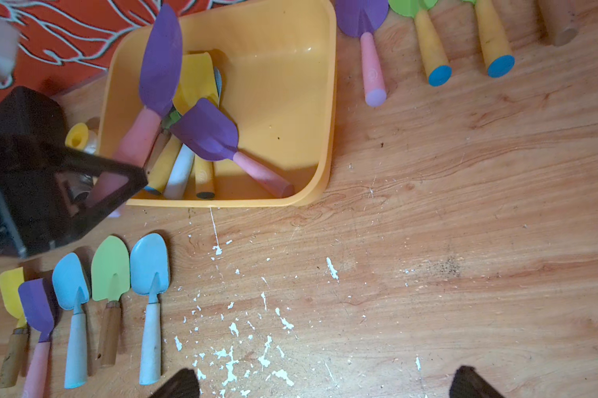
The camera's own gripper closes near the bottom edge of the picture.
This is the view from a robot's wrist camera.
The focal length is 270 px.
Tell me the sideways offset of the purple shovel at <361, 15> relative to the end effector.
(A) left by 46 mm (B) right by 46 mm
(B) right by 46 mm
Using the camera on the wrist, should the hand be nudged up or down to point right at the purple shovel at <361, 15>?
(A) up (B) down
(A) up
